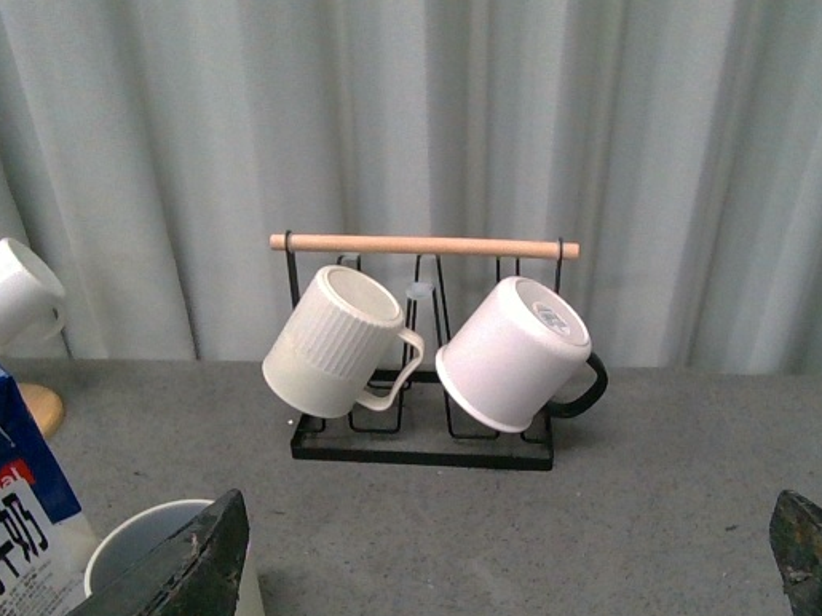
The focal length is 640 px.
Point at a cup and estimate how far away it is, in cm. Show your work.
Position in the image: (524, 340)
Edge pixels: (474, 416), (575, 314)
Span in the image = √((575 - 474)² + (416 - 314)²) = 144 px
Real span ≈ 11.0 cm
Distance = focal length × real span / span in the image = 640 × 11.0 / 144 = 48.9 cm
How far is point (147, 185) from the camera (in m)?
0.602
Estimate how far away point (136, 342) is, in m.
0.689
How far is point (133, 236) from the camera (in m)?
0.619
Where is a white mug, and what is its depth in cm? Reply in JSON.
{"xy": [345, 319], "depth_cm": 45.9}
